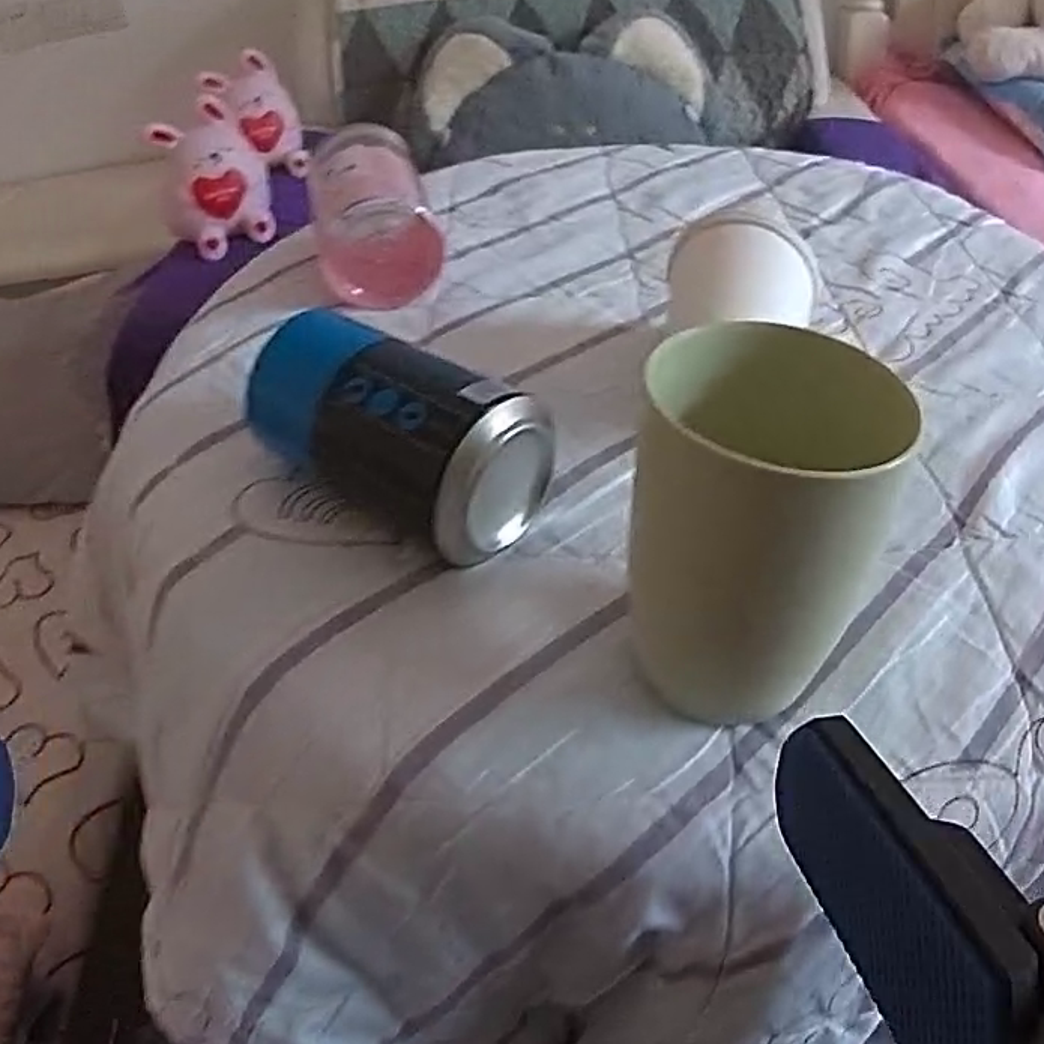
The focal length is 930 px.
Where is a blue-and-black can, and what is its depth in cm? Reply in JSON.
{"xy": [428, 442], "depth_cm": 30.9}
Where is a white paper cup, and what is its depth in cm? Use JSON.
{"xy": [738, 266], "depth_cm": 37.1}
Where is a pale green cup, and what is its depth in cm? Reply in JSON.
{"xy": [738, 523], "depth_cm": 21.3}
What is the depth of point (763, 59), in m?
1.114
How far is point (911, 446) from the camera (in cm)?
20.6
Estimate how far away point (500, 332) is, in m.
0.460
